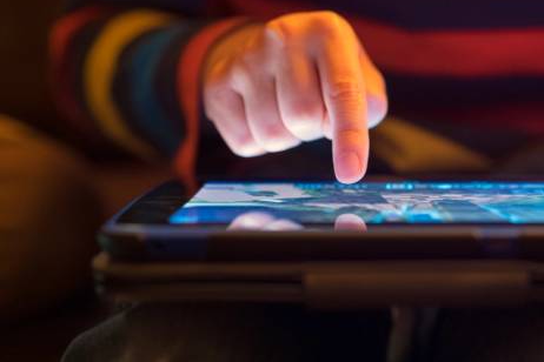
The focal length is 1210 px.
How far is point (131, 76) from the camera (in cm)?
68.5
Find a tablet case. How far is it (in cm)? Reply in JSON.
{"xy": [409, 281], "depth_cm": 43.9}
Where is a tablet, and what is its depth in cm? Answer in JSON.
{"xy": [420, 221], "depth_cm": 46.7}
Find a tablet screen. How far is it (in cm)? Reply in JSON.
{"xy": [420, 202], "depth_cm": 51.0}
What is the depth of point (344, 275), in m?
0.441
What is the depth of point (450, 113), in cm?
72.1
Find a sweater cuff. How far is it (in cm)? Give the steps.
Position in the image: (194, 94)
Edges: (180, 178), (209, 25)
Size in pixels = √((209 - 180)² + (178 - 25)²) = 156 px
Physical size ≈ 8.1 cm
Distance = focal length · physical size / size in pixels = 1210 · 8.1 / 156 = 62.8 cm
